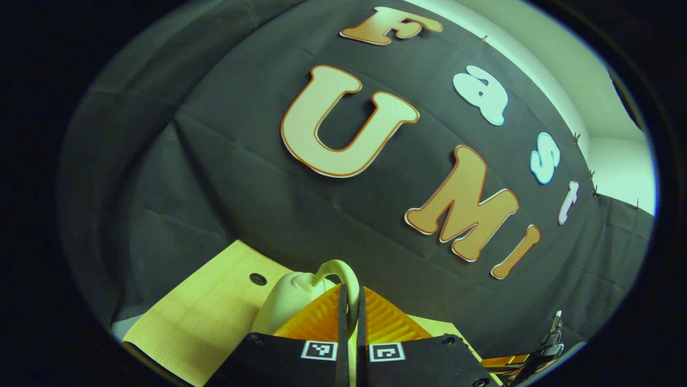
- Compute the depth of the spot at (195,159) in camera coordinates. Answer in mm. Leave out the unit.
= 562
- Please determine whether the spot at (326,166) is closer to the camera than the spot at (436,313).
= yes
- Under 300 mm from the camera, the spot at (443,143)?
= no
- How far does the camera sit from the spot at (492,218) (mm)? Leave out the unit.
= 575
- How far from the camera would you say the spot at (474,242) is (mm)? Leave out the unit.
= 601
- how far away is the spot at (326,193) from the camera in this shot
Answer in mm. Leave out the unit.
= 602
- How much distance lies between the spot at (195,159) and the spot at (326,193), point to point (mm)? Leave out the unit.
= 496
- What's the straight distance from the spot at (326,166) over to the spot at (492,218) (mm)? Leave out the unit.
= 617
